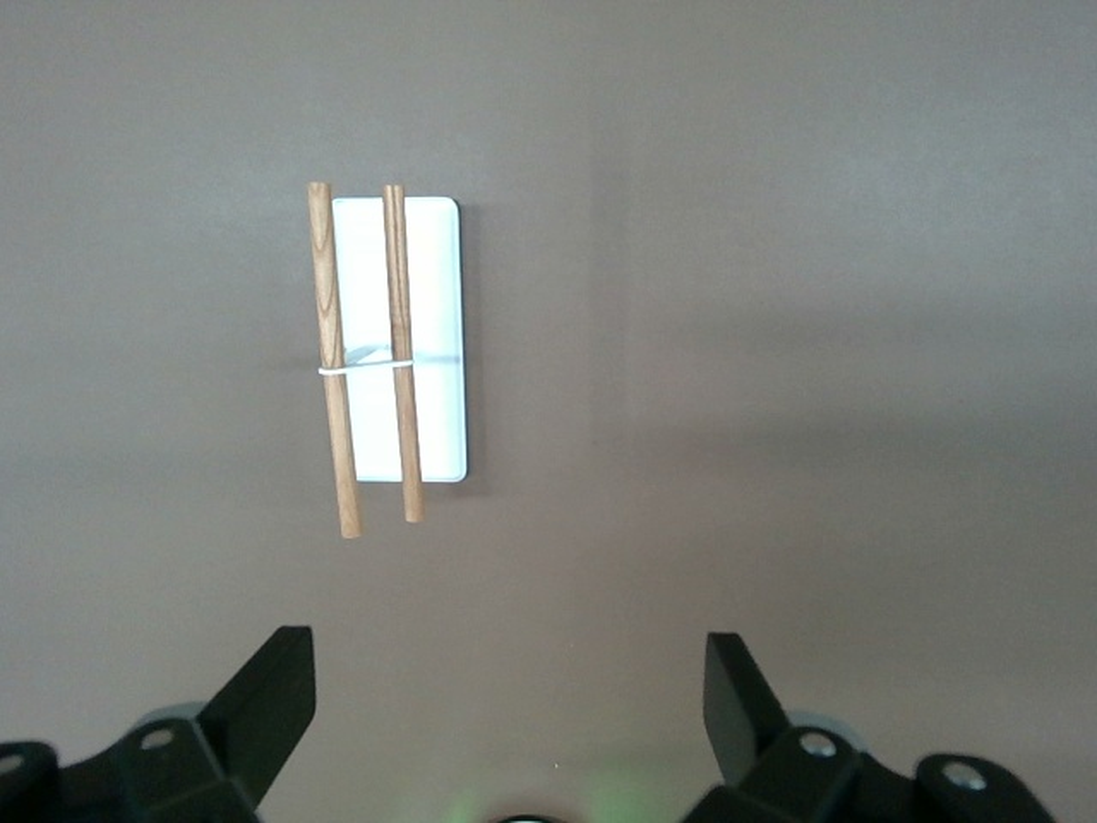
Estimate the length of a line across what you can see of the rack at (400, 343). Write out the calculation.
Real span ≈ 24.6 cm
Edge pixels: (382, 191), (401, 484)
Span in pixels = √((401 - 382)² + (484 - 191)²) = 294 px
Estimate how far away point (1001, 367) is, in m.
0.551
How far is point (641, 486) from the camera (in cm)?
58.6
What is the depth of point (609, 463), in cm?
58.3
